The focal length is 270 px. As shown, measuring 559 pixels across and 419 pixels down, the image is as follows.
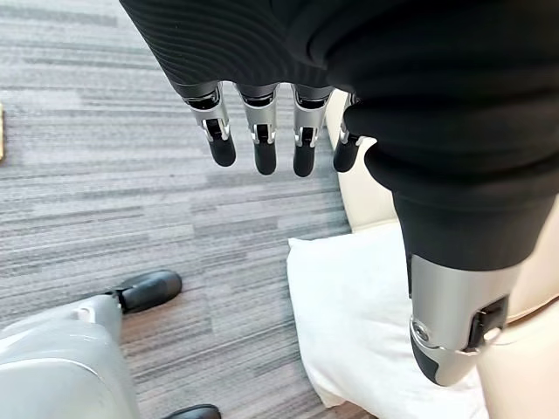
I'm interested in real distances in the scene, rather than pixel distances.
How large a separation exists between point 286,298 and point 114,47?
0.676m

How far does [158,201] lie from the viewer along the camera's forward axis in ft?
1.907

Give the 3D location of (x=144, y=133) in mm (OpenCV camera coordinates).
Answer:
(-303, -196, 589)

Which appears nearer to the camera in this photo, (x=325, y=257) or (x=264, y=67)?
(x=264, y=67)

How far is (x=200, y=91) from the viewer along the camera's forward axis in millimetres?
114

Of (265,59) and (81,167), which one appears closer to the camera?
(265,59)

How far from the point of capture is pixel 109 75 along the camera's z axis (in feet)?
1.896

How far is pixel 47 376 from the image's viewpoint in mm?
192

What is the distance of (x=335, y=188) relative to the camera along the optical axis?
2.516 ft

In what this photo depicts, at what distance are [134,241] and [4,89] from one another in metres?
0.365

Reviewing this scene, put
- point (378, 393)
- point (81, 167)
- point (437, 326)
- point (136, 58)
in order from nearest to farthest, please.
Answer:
point (437, 326)
point (378, 393)
point (81, 167)
point (136, 58)

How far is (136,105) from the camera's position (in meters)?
0.591

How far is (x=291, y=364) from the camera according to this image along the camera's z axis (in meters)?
0.646

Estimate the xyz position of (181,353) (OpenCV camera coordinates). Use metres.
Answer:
(-0.213, 0.260, 0.558)

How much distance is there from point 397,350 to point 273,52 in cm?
46.4

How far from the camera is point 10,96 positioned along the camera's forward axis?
0.504 metres

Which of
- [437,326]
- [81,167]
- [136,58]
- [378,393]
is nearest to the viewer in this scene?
[437,326]

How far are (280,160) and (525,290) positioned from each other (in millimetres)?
550

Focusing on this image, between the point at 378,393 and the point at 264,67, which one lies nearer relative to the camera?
the point at 264,67

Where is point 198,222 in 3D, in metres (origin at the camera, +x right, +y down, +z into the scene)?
(-0.193, -0.007, 0.606)

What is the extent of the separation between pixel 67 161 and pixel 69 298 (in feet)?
0.850

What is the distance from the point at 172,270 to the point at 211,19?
57.2 centimetres

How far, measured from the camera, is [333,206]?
0.756 meters
